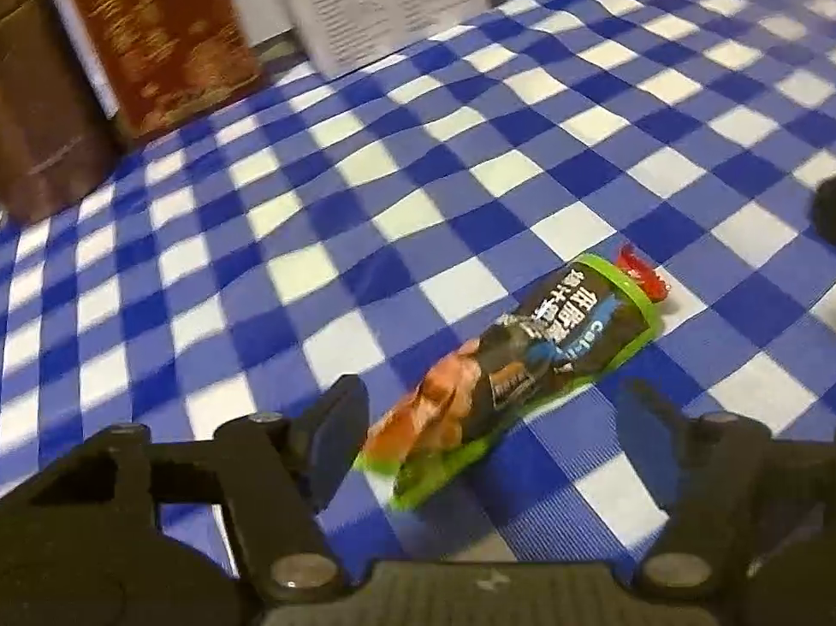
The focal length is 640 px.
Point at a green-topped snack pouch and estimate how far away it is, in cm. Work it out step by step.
Location: (591, 314)
Endpoints: (367, 471), (654, 271)
Apparent span = √((654 - 367)² + (471 - 271)²) = 350 px
Actual span ≈ 11.7 cm
Depth = focal length × actual span / apparent span = 640 × 11.7 / 350 = 21.4 cm
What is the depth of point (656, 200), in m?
0.27
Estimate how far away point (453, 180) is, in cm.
30.5
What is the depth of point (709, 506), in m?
0.07
